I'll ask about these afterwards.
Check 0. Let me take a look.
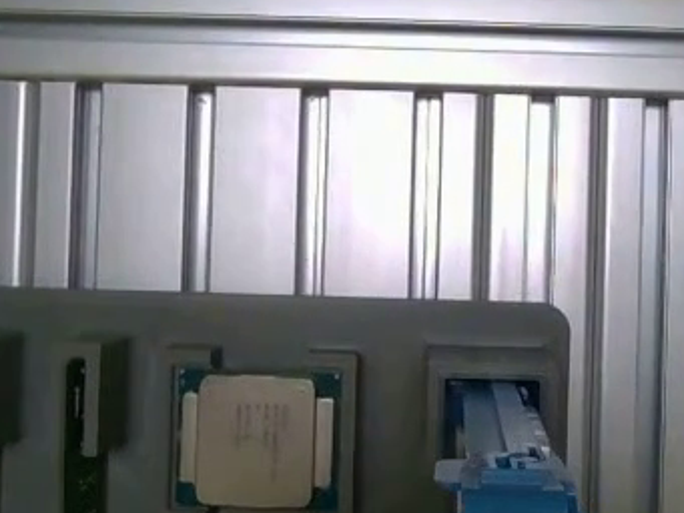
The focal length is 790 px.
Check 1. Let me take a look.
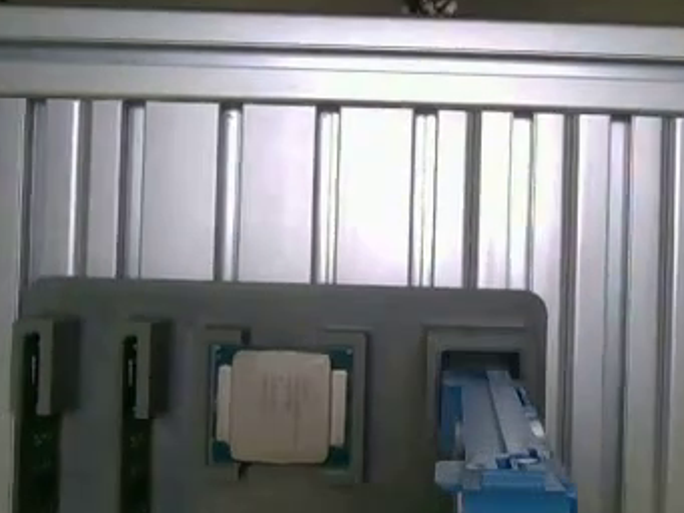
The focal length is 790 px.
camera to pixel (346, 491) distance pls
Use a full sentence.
The estimated depth of pixel (346, 491) from the camera is 0.311 m.
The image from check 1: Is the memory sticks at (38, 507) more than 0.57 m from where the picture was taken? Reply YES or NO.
NO.
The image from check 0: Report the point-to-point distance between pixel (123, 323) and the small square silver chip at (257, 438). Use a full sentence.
The small square silver chip at (257, 438) lies at a distance from pixel (123, 323) of about 0.061 m.
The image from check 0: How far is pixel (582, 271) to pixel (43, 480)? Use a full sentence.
The distance of pixel (582, 271) from pixel (43, 480) is about 0.195 m.
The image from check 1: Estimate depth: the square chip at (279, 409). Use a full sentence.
The estimated depth of the square chip at (279, 409) from the camera is 0.301 m.
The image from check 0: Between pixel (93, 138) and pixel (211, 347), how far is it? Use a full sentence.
Going straight from pixel (211, 347) to pixel (93, 138) covers 0.087 m.
